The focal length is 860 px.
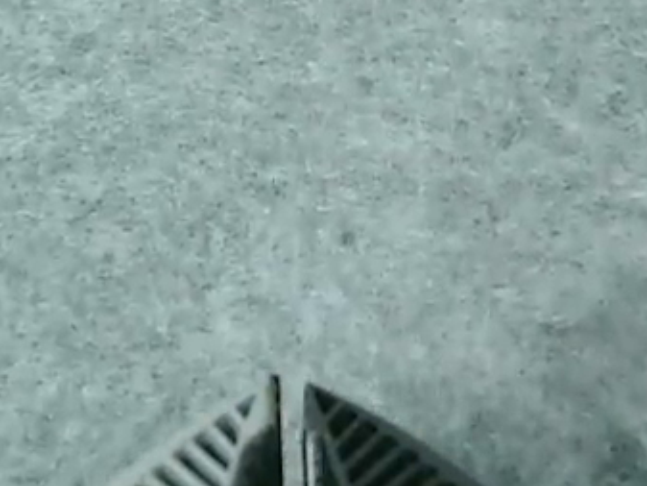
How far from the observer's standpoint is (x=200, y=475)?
11.2 centimetres

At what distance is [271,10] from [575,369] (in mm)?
137

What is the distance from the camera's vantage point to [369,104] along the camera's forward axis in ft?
0.80

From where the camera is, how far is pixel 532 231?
22.5cm

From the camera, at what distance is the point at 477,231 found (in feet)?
0.74

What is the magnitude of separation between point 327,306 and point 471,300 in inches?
1.43

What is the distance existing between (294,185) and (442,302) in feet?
0.17

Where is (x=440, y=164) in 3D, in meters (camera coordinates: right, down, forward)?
(0.032, -0.022, 0.236)

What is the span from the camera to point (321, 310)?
21.4 cm

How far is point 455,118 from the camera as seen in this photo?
0.796ft

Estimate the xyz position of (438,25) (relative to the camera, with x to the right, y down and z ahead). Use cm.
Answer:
(3.5, -6.5, 25.9)

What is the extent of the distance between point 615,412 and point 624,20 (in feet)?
0.41

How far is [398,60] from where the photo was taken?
0.25 m

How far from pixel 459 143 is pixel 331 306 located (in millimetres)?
62

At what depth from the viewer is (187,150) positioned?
23.7 centimetres

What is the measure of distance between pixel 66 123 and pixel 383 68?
0.293ft

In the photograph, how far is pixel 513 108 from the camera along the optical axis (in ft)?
0.80

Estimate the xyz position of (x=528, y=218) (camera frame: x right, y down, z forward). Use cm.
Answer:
(5.4, -0.7, 22.6)
